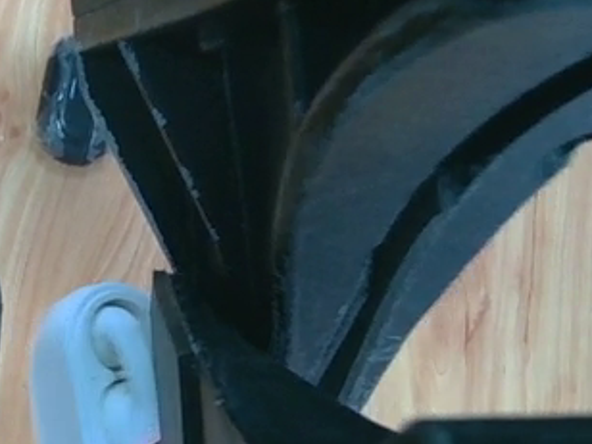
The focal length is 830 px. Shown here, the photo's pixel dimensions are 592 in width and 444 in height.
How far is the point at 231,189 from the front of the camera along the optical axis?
12.4cm

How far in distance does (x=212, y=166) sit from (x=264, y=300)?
0.021m

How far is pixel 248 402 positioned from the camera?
0.087 metres

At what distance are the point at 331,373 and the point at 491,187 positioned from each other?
0.140 feet

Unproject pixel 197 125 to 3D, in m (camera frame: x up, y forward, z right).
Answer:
(0.014, 0.122, -0.015)

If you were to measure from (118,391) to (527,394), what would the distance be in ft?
1.403

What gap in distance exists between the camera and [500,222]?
0.374ft

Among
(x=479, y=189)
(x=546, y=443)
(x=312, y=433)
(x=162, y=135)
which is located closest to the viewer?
(x=546, y=443)

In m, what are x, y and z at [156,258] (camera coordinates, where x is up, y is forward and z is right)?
(-0.019, 0.419, -0.072)

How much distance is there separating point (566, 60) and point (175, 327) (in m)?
0.064

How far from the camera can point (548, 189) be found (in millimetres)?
569

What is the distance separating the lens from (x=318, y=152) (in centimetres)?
8.0

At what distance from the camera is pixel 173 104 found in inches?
4.73

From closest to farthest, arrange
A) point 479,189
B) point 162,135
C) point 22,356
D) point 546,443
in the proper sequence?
point 546,443, point 479,189, point 162,135, point 22,356

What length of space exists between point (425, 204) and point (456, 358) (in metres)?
0.419

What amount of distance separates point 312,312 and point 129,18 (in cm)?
4.6

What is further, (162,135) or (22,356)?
(22,356)

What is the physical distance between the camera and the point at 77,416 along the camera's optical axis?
14.1 centimetres

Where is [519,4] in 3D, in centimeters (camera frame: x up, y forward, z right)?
(1.3, 5.5, 1.3)

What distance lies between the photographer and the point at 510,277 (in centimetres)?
54.0

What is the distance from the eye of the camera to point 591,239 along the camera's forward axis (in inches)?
22.86

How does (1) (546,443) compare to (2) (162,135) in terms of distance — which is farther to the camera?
(2) (162,135)
